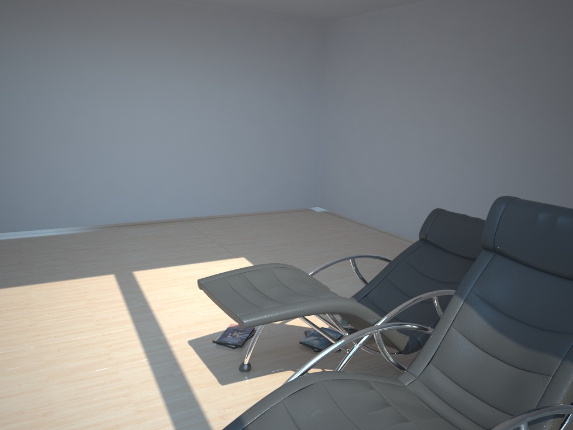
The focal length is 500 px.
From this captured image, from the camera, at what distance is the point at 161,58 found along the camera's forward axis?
649 cm

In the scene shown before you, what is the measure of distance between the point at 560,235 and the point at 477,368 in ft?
2.29

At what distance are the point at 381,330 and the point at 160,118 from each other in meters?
5.15

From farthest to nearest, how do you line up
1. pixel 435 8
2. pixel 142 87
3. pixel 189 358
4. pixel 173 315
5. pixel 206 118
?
pixel 206 118
pixel 142 87
pixel 435 8
pixel 173 315
pixel 189 358

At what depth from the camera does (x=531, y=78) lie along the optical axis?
4.80 meters

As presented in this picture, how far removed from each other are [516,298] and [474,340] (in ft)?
0.89

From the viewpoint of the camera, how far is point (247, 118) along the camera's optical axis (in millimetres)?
7269

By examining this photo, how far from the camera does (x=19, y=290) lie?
4346 mm

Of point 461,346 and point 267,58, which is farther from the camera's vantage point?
point 267,58

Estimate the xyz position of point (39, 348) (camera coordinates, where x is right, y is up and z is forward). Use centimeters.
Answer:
(-167, -90, 335)

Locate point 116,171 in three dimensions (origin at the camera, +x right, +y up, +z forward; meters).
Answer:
(-2.22, 0.58, 6.50)

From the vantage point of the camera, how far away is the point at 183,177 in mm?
6970

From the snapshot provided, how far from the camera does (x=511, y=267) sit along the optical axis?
7.84ft

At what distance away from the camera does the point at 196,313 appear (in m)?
4.01

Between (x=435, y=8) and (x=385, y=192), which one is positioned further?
(x=385, y=192)

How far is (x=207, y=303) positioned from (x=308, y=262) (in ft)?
4.97

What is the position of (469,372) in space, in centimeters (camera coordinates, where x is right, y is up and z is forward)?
(83, -71, 224)

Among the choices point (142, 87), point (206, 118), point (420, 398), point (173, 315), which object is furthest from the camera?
point (206, 118)

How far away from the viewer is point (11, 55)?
5.66 meters

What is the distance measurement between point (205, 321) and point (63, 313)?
1129 mm

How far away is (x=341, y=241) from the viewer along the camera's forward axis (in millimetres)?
6339

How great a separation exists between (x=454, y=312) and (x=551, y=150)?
9.93 ft

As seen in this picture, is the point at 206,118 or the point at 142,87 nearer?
the point at 142,87
